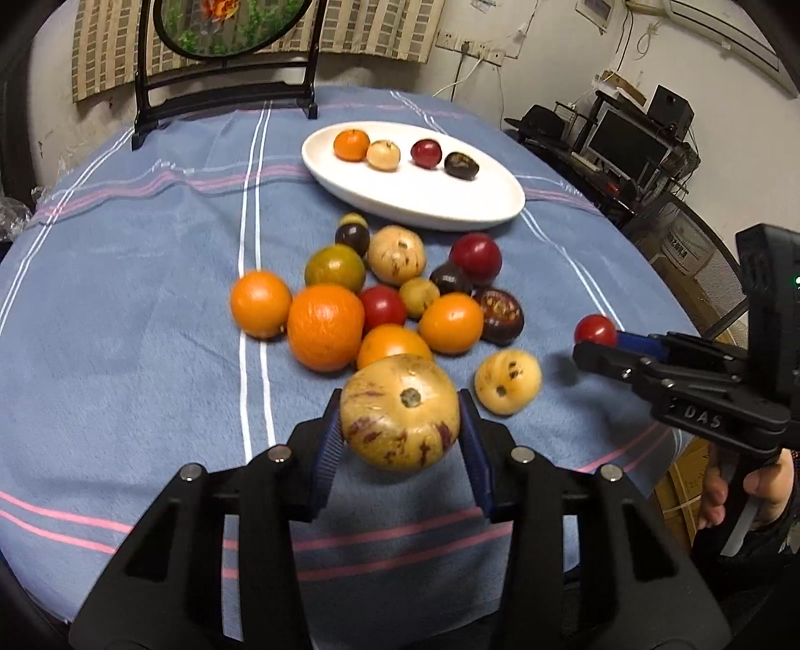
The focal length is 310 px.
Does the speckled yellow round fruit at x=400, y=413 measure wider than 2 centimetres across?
yes
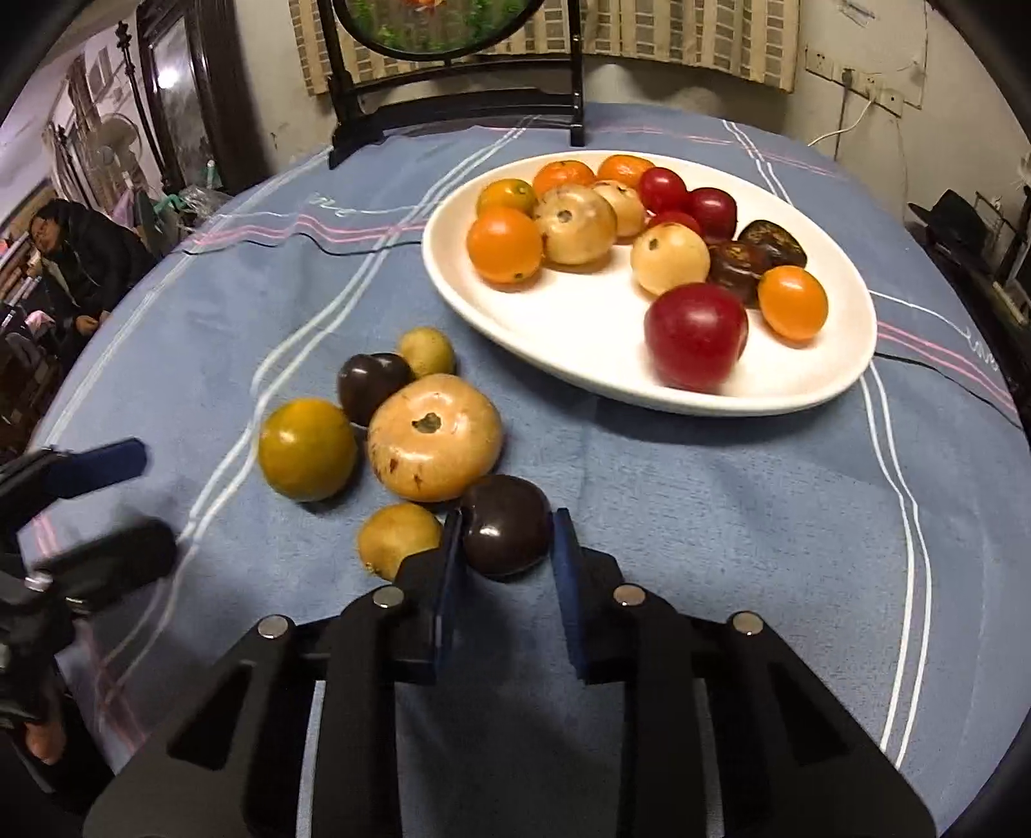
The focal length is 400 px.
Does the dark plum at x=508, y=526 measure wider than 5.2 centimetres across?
no
